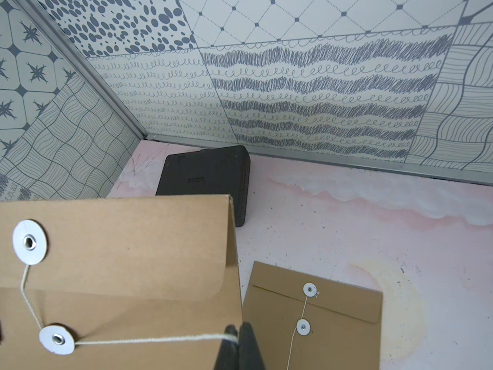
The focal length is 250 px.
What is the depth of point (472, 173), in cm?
48.0
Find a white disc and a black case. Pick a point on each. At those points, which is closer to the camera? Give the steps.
White disc: at (30, 243), depth ≈ 14.1 cm
Black case: at (210, 170), depth ≈ 60.1 cm
Comparison: 14.1 < 60.1
Closer: white disc
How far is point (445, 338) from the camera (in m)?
0.374
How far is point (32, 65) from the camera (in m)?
0.594
